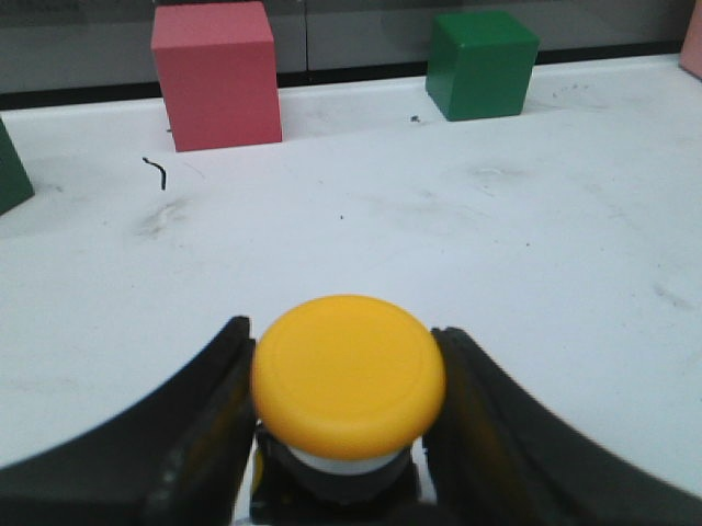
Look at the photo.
Point (x=657, y=182) appears at a camera distance of 28.7 cm.
The real-world distance between point (x=389, y=107) and point (x=109, y=195) is approximately 17.5 cm.
Of point (x=586, y=482) and point (x=408, y=73), the one farther from the camera is point (x=408, y=73).
Point (x=74, y=316) appears at a camera distance of 21.0 cm.
Out of point (x=109, y=195) and point (x=70, y=446), closest to the camera is point (x=70, y=446).
Point (x=389, y=107) sits 34.5 cm from the camera.
